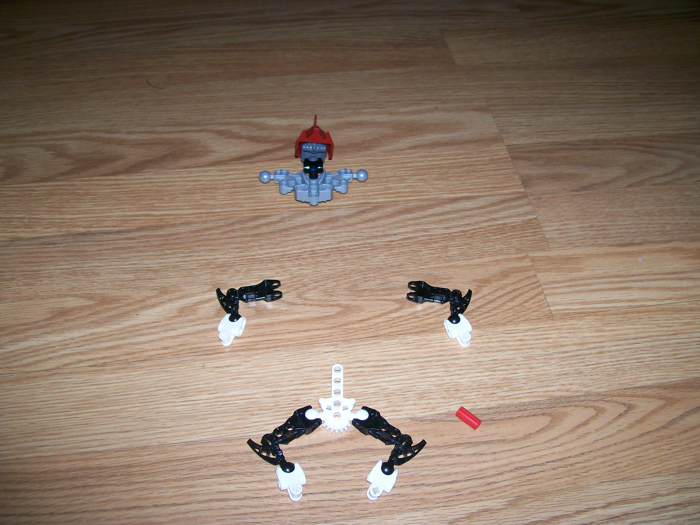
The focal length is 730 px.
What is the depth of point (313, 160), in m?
0.624
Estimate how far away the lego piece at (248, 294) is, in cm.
53.2
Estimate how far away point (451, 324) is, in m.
0.528
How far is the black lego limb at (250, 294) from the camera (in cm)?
53.2
